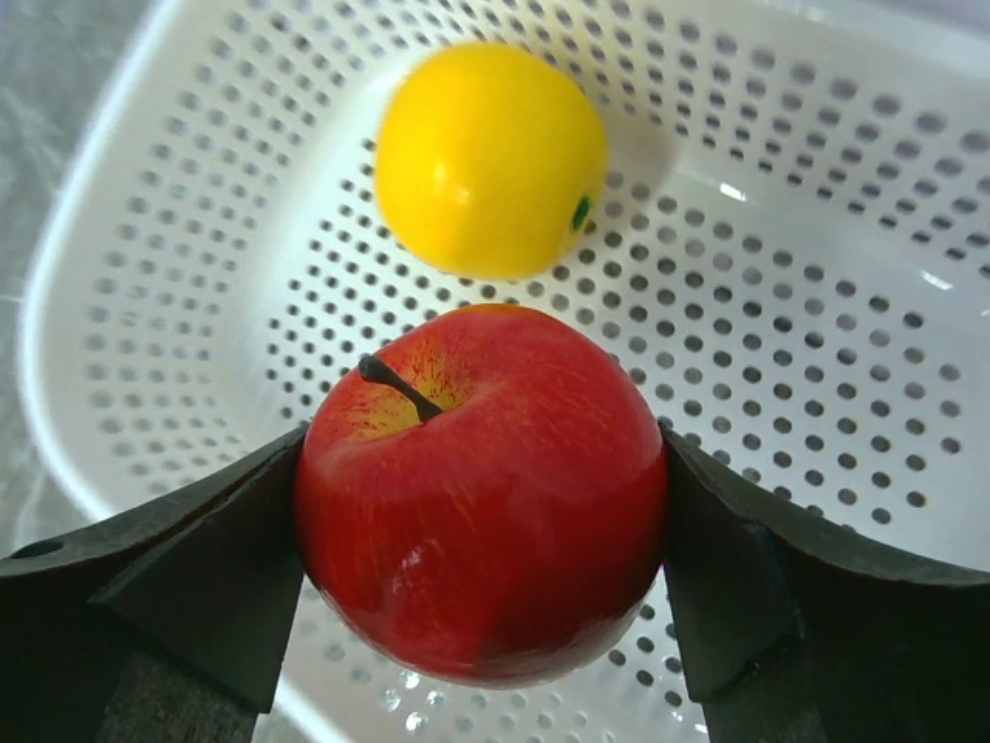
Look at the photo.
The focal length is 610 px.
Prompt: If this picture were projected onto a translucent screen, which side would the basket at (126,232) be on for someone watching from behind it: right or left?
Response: Right

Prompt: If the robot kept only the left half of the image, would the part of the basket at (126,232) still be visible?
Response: Yes

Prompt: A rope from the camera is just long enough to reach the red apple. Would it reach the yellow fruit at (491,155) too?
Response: No

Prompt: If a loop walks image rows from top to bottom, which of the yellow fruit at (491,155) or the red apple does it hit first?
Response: The yellow fruit

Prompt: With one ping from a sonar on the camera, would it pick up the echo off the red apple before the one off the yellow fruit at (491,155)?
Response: Yes

